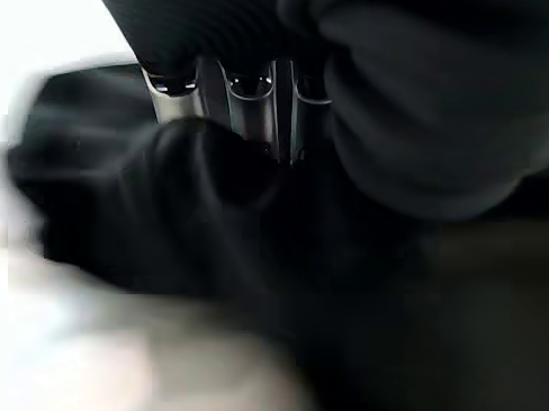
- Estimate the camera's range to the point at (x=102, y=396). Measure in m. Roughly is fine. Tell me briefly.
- Estimated at 0.12 meters.
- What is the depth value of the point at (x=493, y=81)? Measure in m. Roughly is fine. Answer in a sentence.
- It's about 0.06 meters away.
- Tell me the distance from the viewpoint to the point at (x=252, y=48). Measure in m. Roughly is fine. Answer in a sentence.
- It's about 0.09 meters away.
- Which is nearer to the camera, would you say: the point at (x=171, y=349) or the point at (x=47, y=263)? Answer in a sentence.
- The point at (x=171, y=349) is closer to the camera.
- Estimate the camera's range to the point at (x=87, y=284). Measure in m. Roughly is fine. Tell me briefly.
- Depth: 0.15 meters.
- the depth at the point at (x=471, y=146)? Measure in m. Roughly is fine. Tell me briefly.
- Approximately 0.07 meters.
